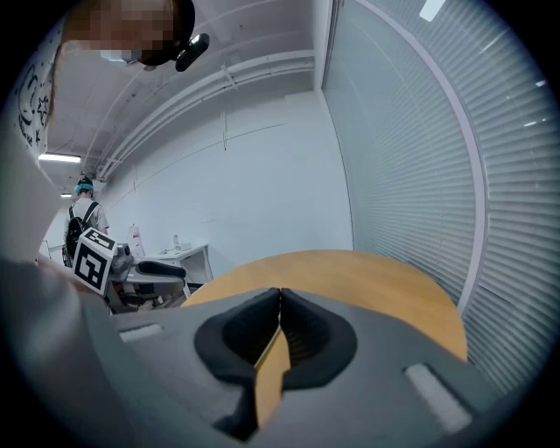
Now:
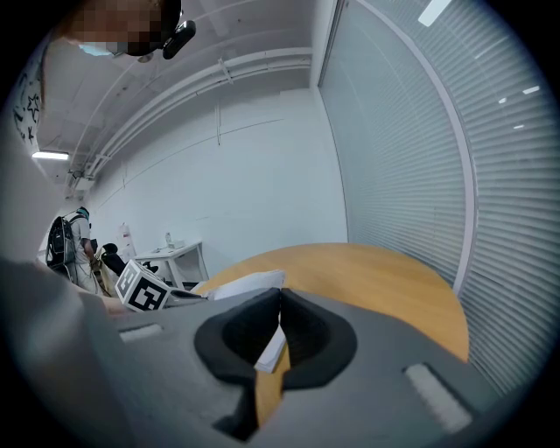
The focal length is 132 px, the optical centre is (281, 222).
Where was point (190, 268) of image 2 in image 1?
[196, 269]
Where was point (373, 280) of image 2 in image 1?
[370, 294]
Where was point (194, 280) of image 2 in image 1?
[199, 281]
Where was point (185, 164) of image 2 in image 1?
[192, 168]
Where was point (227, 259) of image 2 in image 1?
[232, 262]
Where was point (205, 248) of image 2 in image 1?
[210, 250]
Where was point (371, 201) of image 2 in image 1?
[376, 207]
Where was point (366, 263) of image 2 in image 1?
[366, 274]
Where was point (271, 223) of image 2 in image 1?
[276, 228]
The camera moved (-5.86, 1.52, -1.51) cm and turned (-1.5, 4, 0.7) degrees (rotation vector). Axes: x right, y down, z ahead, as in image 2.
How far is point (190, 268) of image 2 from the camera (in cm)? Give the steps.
In image 1: (196, 269)
Lens distortion: too large to triangulate
Depth by eye ≈ 183.2 cm
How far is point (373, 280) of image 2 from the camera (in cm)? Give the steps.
In image 1: (370, 294)
Lens distortion: too large to triangulate
Depth by eye ≈ 39.9 cm
